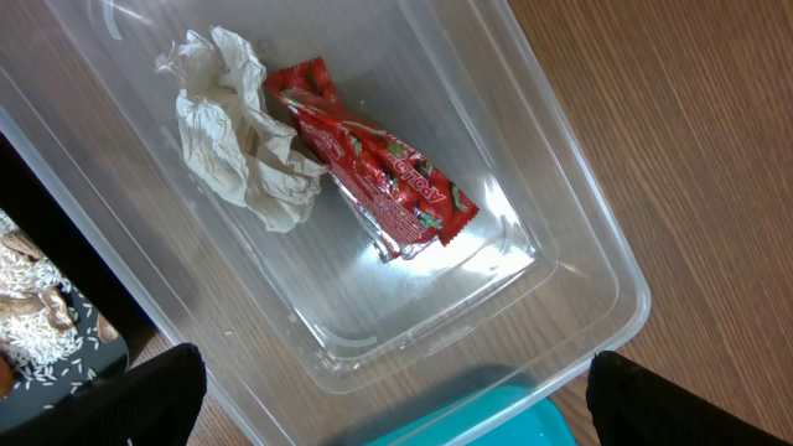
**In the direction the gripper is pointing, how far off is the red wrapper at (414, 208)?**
Around 5.3 in.

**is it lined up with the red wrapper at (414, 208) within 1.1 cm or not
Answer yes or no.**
No.

